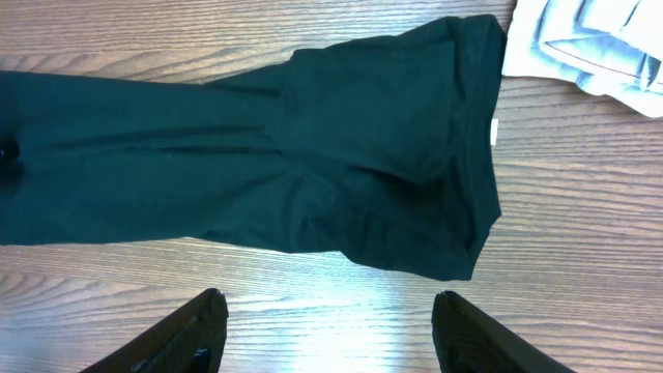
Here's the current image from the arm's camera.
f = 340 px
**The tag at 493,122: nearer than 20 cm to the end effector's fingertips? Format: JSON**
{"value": false}

